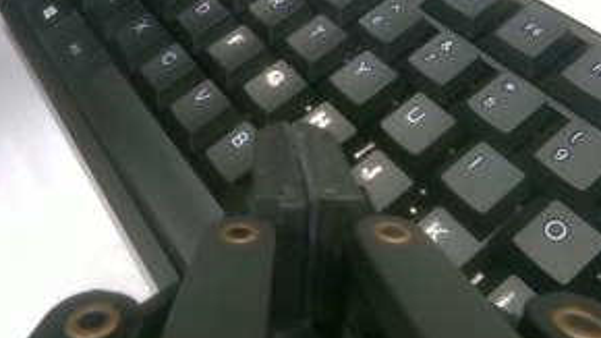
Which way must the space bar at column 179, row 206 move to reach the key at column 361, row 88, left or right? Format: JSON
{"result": "right"}
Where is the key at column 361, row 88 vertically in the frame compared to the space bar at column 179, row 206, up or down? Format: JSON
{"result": "up"}
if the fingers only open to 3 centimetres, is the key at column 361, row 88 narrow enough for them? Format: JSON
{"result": true}
